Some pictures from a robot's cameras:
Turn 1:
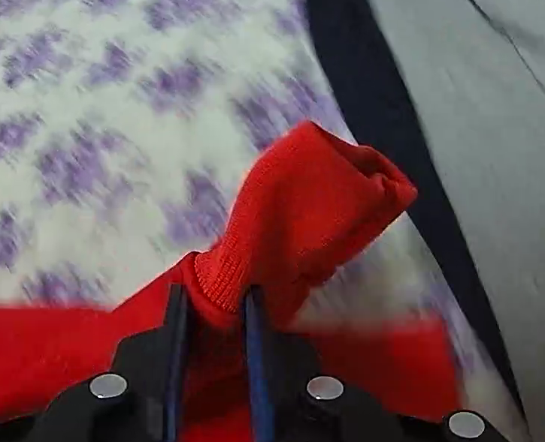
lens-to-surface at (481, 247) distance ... 0.202 m
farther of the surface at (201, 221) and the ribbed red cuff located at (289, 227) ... the surface at (201, 221)
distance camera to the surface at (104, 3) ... 0.378 m
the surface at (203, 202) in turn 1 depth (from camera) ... 0.263 m
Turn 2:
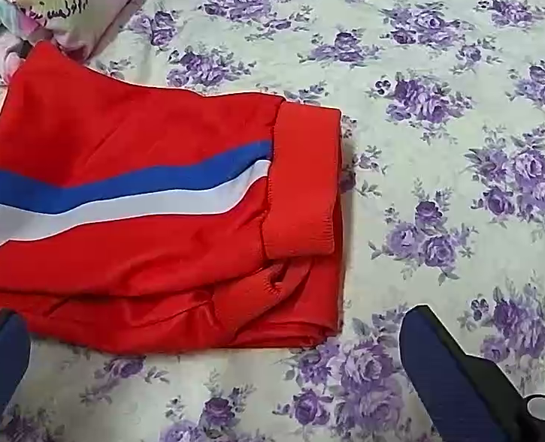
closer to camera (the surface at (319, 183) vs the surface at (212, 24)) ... the surface at (319, 183)
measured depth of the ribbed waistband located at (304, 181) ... 0.231 m
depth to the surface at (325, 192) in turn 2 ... 0.224 m
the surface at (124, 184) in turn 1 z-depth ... 0.283 m
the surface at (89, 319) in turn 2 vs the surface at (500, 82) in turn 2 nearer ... the surface at (89, 319) in turn 2
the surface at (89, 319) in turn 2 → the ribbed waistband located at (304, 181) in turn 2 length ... 0.131 m
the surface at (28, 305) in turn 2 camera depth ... 0.221 m
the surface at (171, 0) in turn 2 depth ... 0.380 m
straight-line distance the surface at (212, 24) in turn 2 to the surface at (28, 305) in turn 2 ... 0.267 m
